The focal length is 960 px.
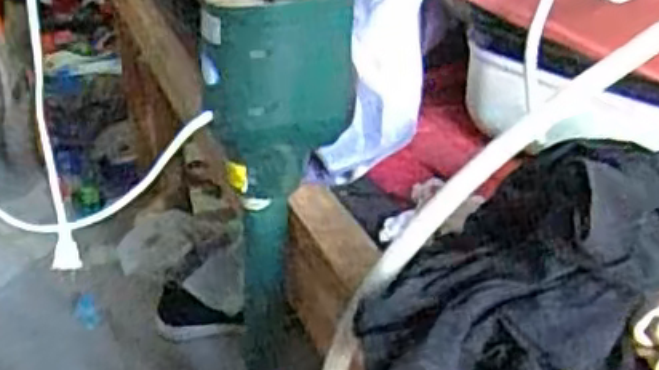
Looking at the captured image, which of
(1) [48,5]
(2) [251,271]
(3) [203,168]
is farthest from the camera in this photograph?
(1) [48,5]

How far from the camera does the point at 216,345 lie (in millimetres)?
1421

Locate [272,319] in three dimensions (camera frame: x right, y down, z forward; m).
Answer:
(-0.082, 0.195, 1.390)

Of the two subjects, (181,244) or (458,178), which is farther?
(181,244)

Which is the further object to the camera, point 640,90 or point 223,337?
point 223,337

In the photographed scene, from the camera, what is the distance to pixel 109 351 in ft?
4.789

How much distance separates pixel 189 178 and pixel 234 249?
25.4cm

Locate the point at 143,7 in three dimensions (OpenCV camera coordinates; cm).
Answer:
(-25.1, -23.9, 129.4)

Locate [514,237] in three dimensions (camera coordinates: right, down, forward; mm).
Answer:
(121, 35, 636)

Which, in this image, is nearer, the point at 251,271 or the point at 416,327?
the point at 416,327

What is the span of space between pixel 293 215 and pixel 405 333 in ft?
0.650

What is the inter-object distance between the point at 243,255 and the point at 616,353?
2.825 feet

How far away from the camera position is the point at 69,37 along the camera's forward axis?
2173 millimetres

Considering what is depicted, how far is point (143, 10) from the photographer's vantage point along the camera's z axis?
129.7 cm

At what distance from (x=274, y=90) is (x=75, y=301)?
863 mm

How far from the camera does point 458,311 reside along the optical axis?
622 millimetres

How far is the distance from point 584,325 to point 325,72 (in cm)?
27.1

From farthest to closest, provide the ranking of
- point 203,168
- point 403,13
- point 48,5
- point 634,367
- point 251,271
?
point 48,5
point 203,168
point 251,271
point 403,13
point 634,367

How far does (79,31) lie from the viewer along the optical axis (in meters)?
2.173

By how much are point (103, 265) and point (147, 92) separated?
0.352 m

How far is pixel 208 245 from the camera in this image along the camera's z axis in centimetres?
141.8

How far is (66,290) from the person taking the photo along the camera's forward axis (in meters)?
1.495

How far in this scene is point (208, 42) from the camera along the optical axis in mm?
723
